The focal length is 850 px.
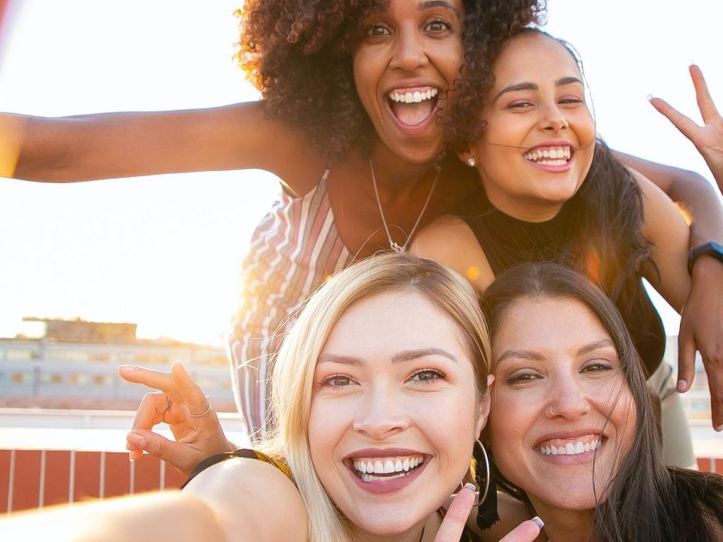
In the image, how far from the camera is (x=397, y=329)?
7.81 ft

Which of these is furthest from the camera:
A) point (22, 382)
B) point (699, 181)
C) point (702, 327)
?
point (22, 382)

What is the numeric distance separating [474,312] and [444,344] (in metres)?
0.23

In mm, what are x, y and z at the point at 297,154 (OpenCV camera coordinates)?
(-249, -454, 3326)

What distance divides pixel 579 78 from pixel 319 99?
101 centimetres

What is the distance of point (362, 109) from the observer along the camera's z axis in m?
3.42

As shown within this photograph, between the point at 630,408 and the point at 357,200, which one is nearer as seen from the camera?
the point at 630,408

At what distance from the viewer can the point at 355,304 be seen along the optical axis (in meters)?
2.48

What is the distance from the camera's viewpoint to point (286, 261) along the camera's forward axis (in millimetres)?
3351

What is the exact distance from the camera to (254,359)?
324 centimetres

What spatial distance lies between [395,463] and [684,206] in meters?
2.13

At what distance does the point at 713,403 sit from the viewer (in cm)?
302

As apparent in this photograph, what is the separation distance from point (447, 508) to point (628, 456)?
1.99 ft

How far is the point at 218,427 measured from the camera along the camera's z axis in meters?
2.76

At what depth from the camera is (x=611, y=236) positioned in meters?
3.06

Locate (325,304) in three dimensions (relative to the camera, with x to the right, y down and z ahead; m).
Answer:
(-0.10, 0.10, 2.47)

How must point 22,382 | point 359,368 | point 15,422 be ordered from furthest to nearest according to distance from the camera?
point 22,382 → point 15,422 → point 359,368

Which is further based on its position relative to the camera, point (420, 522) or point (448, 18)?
point (448, 18)

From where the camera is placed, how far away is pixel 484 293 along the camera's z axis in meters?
2.84

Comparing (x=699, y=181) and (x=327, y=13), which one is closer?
(x=327, y=13)

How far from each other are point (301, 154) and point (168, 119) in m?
0.55

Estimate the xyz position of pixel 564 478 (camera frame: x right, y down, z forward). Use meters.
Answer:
(0.58, 0.60, 2.42)

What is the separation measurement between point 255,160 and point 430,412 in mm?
1389
